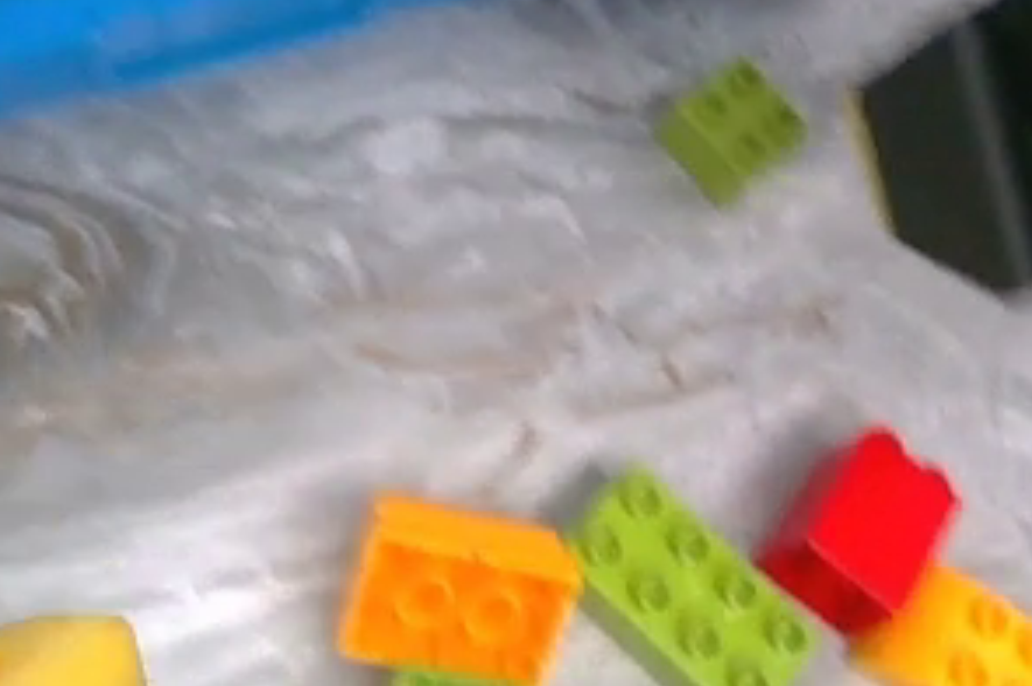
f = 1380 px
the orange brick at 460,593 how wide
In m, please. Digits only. 0.048
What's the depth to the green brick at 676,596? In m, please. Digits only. 0.331
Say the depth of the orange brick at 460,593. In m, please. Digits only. 0.309
